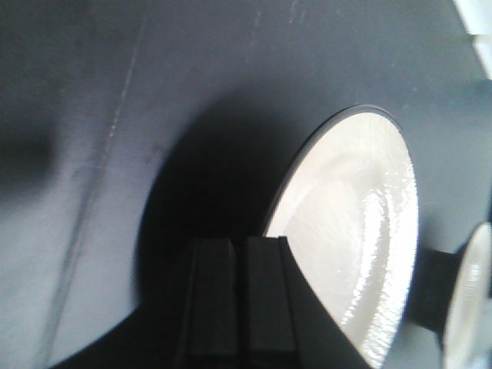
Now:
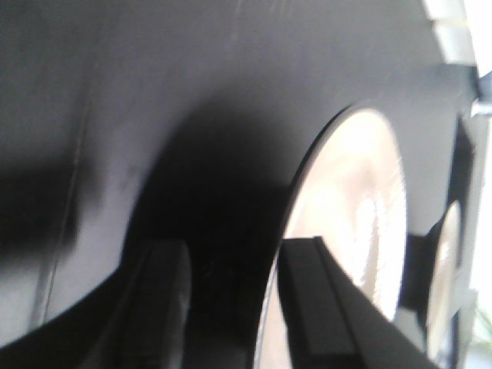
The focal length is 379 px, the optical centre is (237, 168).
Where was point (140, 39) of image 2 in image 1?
[169, 42]
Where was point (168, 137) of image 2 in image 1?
[188, 124]
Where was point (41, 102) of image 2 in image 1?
[88, 87]
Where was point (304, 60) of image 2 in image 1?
[322, 68]
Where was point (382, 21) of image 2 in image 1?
[411, 36]
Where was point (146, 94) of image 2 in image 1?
[171, 87]
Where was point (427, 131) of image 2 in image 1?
[464, 147]
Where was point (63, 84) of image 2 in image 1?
[105, 74]
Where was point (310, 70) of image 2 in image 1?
[329, 77]
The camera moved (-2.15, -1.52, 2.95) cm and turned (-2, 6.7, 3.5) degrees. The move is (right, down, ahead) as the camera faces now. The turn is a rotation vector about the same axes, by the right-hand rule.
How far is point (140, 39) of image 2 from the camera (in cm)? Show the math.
Same point in image 1: (169, 42)
Lens distortion: small
Corrected for the turn = (169, 42) rotated by (2, -6.7, -3.5) degrees = (112, 29)
Parallax in x = 112 - 140 = -28 px
Pixels from centre = 112 - 237 = -125 px
Depth = (focal length · move right - pixels from centre · move ahead) / parallax = (379 · (-2.15) - (-125) · 2.95) / (-28) = (-814.85 - (-368.75)) / (-28) = -446.1 / (-28) = 15.9 cm
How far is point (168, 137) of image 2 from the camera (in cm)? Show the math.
Same point in image 1: (188, 124)
Lens distortion: small
Corrected for the turn = (188, 124) rotated by (2, -6.7, -3.5) degrees = (139, 114)
Parallax in x = 139 - 168 = -29 px
Pixels from centre = 139 - 237 = -98 px
Depth = (focal length · move right - pixels from centre · move ahead) / parallax = (379 · (-2.15) - (-98) · 2.95) / (-29) = (-814.85 - (-289.1)) / (-29) = -525.75 / (-29) = 18.1 cm
